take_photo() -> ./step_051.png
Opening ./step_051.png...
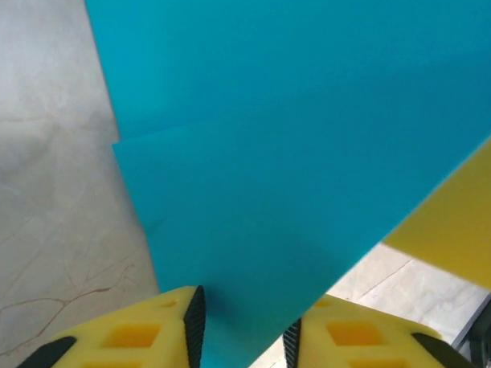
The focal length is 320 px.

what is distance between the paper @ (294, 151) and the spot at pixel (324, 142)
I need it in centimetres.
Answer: 0.7
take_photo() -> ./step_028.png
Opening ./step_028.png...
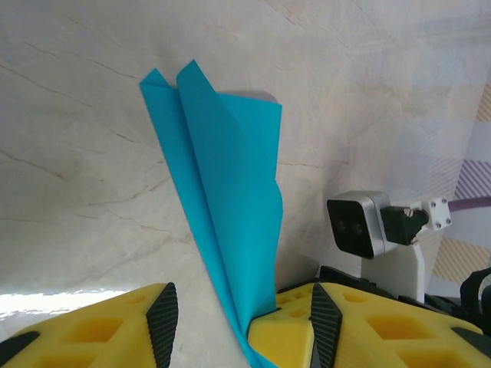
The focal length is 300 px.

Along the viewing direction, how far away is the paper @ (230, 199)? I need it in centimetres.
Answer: 14.9
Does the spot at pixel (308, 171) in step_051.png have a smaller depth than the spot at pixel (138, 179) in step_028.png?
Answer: Yes
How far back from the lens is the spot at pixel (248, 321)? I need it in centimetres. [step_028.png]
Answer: 17.9
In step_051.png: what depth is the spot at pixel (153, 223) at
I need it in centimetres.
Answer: 9.3
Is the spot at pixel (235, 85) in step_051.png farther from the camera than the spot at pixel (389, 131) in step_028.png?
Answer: No
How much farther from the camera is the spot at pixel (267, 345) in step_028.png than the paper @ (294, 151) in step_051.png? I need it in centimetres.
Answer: 10.7
